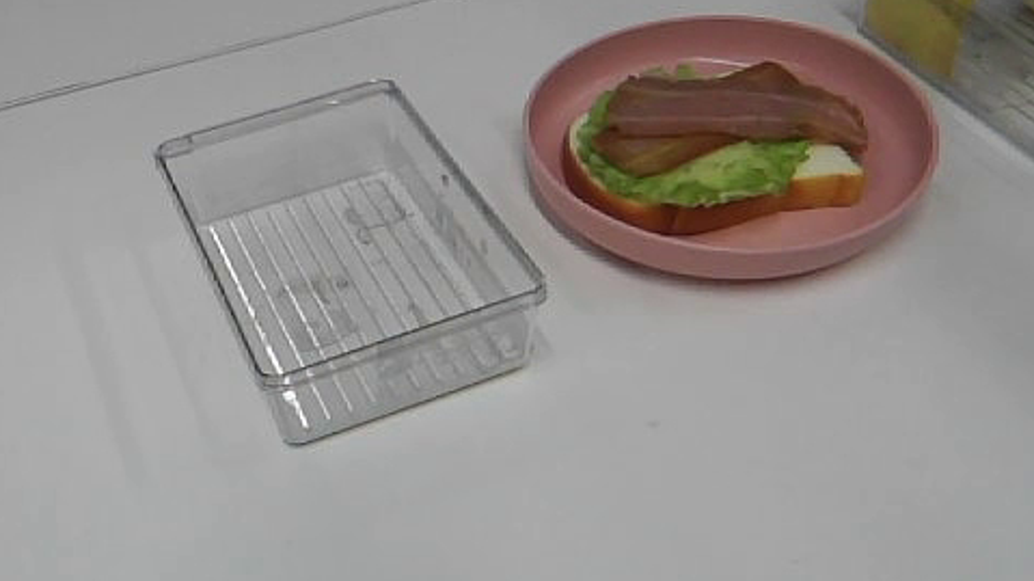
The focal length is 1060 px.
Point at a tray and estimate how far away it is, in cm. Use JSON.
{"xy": [350, 262], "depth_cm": 55.2}
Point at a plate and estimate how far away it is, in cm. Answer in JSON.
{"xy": [728, 262], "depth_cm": 50.4}
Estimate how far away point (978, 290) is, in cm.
51.0
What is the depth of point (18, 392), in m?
0.505
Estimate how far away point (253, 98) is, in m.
0.658
